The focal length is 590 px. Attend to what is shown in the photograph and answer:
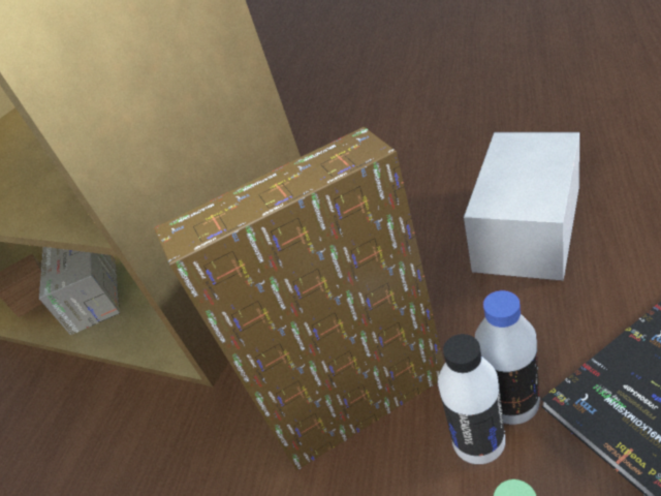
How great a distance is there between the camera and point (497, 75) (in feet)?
3.529

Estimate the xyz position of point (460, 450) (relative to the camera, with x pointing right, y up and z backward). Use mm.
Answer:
(121, -188, -539)

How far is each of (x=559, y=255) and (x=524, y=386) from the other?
0.193 m

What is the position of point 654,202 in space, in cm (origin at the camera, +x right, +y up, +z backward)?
(41.7, 5.9, -72.9)

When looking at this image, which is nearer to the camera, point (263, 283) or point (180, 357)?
point (263, 283)

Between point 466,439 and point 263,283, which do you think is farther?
point 466,439

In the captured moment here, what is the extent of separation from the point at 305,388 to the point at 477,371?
156 millimetres

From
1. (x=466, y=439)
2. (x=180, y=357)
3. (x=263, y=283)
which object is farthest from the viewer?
(x=180, y=357)

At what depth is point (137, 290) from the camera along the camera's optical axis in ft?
2.819

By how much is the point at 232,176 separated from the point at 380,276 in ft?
0.907

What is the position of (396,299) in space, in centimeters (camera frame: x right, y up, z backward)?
(5.9, -4.6, -52.2)

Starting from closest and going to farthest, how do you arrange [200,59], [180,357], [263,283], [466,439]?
[263,283] < [466,439] < [200,59] < [180,357]

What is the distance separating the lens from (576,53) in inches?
41.86

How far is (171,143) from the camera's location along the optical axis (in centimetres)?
60.7

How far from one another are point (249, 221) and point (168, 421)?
36.2cm

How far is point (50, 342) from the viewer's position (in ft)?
2.706

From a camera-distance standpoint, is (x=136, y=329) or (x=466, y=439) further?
(x=136, y=329)

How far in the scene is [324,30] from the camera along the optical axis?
4.805ft

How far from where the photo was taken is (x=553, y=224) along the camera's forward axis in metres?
0.624

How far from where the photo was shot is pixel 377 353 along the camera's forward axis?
0.550 meters

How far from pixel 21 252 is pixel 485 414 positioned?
0.781 m

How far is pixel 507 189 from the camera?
682 mm

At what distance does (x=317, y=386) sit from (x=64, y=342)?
0.445 m
